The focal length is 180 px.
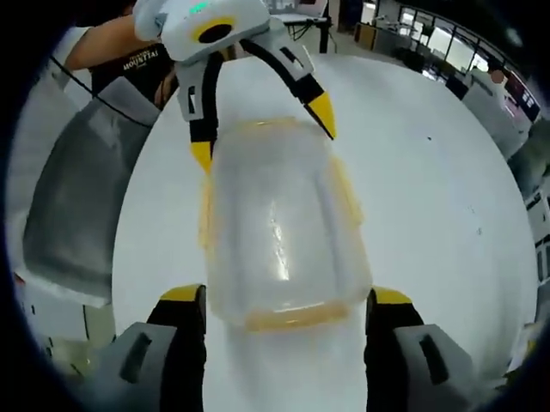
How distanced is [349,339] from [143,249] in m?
0.271

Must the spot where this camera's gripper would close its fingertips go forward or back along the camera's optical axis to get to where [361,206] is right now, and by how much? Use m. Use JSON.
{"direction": "forward", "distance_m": 0.076}

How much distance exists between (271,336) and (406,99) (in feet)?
1.844

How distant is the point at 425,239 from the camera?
179 millimetres

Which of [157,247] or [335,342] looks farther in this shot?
[157,247]

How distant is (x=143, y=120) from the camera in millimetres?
299

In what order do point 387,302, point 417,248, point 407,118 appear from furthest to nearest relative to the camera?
point 407,118 → point 417,248 → point 387,302

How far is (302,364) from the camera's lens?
131mm

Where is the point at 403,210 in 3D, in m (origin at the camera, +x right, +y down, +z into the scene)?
(0.157, 0.002, 0.199)

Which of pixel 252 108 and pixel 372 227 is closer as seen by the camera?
pixel 372 227

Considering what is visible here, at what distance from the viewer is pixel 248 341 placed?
0.144m

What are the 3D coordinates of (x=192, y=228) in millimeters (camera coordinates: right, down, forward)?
(-109, 24, 200)

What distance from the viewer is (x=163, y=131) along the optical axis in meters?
0.296

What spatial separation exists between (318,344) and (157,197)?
0.912 ft

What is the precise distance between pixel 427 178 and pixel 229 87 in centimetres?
45.8

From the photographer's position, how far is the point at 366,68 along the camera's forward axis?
420 millimetres

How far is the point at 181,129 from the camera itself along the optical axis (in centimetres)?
29.1

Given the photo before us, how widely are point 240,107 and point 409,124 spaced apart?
0.347 metres

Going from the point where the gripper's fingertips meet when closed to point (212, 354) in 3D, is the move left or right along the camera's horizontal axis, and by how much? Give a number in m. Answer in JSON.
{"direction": "left", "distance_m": 0.084}

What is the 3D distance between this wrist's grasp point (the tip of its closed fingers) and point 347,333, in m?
0.090

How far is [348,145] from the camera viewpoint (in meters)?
0.248

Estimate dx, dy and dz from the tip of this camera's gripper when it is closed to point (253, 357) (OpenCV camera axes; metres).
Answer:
(-0.040, 0.093, 0.008)

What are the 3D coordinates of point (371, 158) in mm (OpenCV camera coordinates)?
(131, -75, 237)

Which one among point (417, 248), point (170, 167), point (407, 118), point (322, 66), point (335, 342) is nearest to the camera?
point (335, 342)

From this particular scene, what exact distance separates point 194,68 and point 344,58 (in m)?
0.622

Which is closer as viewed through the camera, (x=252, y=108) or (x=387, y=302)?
(x=387, y=302)

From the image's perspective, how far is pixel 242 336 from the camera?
0.147 meters
